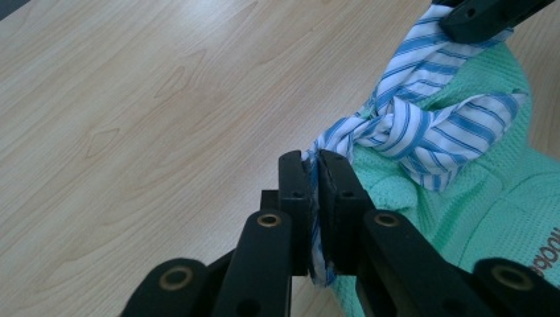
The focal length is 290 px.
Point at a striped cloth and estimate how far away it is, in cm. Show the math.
Pixel: (431, 140)
Edges: (379, 81), (470, 159)
Size in the image = √((470 - 379)² + (159 - 81)²) = 120 px
True size ≈ 4.2 cm
Distance from the camera = focal length · true size / size in the image = 290 · 4.2 / 120 = 10.2 cm
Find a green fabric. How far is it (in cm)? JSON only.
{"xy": [490, 218], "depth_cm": 18.5}
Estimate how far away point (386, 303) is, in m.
0.062
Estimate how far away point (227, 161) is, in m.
0.208
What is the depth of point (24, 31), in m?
0.263
